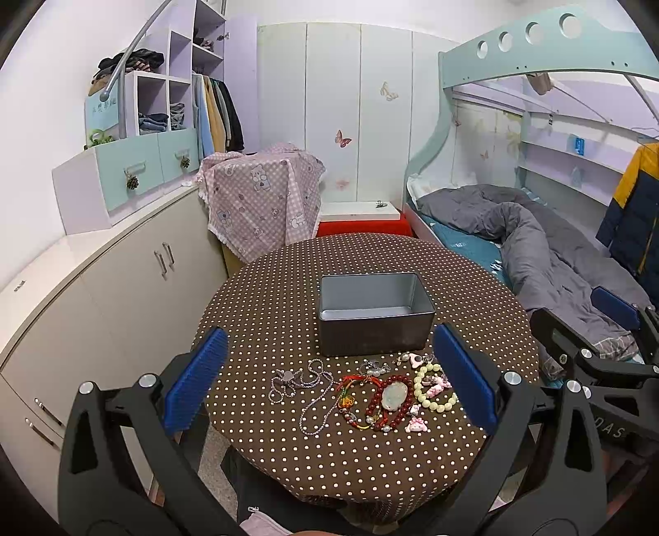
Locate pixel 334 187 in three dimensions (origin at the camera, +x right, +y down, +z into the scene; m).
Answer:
(0.028, -0.515, 1.886)

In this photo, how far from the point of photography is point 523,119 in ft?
4.96

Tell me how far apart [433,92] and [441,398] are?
2.00m

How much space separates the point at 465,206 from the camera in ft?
4.65

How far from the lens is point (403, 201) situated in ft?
6.38

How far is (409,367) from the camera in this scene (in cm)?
29.0

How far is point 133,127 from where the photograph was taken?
0.66m

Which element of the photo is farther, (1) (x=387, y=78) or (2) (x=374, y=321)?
(1) (x=387, y=78)

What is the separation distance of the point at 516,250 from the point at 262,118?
176.3 cm

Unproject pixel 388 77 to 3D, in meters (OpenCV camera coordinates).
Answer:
(0.421, -1.287, 1.486)

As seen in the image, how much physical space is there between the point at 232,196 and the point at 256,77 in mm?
960

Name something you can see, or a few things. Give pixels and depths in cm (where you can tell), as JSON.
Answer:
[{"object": "empty grey metal box", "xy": [375, 313]}, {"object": "white board", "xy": [354, 209], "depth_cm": 178.7}, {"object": "brown polka-dot cloth", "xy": [289, 446], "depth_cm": 20.2}, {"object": "pink cloth-covered stand", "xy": [264, 198], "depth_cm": 117.7}, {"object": "low white cabinet", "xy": [104, 288]}, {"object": "cream bead bracelet", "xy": [434, 393]}]

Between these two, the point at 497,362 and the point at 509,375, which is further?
the point at 497,362

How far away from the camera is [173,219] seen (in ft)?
2.90

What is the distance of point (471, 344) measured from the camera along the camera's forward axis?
0.31 m

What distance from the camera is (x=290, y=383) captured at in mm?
273

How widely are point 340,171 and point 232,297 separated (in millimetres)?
1591

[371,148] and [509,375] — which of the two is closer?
[509,375]
